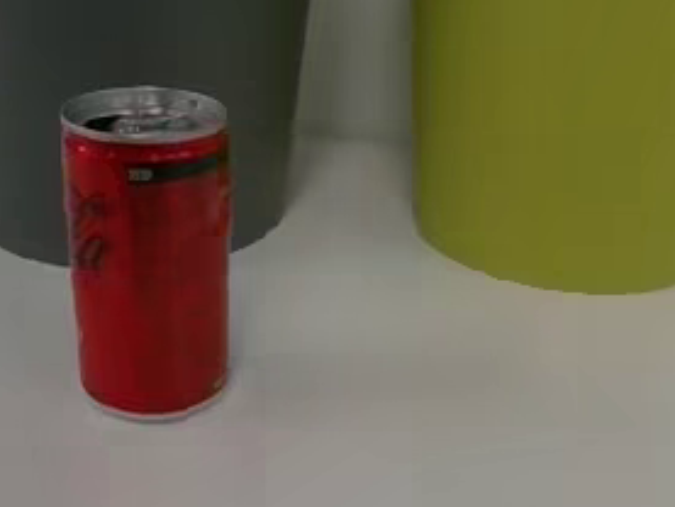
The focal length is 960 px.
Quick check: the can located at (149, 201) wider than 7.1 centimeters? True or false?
False

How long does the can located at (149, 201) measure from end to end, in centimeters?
11 centimeters

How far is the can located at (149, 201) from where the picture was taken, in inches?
12 inches

